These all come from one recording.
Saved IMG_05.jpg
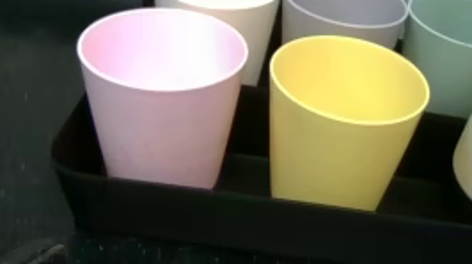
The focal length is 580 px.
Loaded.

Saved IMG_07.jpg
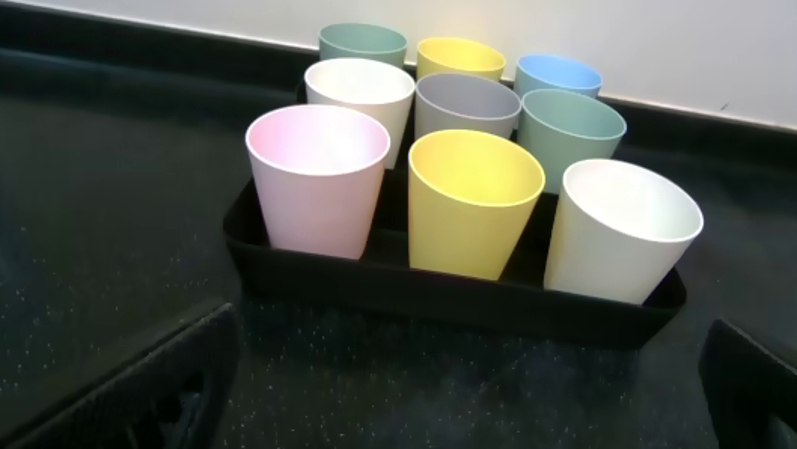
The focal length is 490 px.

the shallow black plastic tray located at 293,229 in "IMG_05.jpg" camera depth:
27.6 centimetres
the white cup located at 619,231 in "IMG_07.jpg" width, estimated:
7.0 centimetres
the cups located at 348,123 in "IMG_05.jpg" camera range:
24.7 centimetres
